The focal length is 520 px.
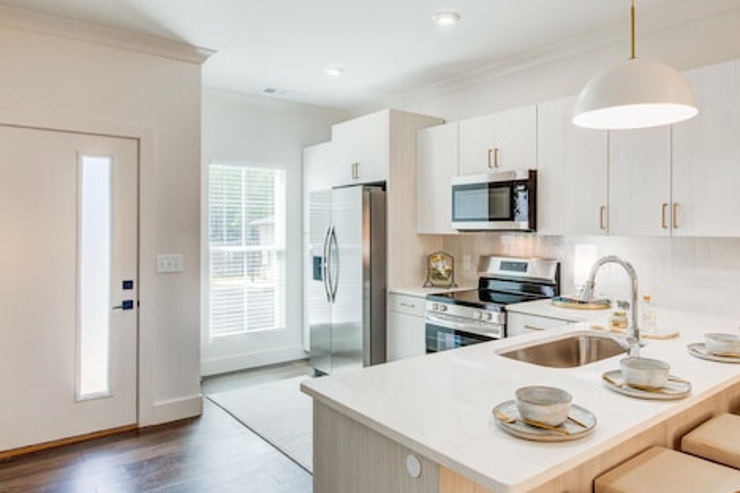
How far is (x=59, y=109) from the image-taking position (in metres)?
3.45

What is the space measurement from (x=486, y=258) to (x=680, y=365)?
2299 millimetres

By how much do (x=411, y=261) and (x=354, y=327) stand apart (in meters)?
0.71

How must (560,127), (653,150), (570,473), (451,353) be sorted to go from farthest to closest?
1. (560,127)
2. (653,150)
3. (451,353)
4. (570,473)

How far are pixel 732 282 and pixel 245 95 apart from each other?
4305 mm

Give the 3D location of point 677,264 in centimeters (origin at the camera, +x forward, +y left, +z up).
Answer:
(294, -181, -11)

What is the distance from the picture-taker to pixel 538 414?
133 cm

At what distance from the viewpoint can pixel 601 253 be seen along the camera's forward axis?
10.9 feet

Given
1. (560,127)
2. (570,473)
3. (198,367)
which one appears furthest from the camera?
(198,367)

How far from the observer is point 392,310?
425cm

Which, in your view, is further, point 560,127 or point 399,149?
point 399,149

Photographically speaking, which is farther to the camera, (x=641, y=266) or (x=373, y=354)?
(x=373, y=354)

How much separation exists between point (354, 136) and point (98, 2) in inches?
83.3

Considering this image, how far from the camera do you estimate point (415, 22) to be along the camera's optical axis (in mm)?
3188

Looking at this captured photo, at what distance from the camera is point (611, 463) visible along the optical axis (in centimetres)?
177

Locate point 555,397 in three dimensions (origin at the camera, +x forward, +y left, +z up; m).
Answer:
(1.40, -0.50, -0.40)

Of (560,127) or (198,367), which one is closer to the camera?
(560,127)

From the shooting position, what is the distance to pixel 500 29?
322cm

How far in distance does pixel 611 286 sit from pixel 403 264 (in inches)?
64.7

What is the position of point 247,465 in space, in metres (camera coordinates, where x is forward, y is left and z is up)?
(3.21, 0.70, -1.26)

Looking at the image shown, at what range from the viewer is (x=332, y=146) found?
490cm

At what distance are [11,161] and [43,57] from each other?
677 mm

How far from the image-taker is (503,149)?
359cm
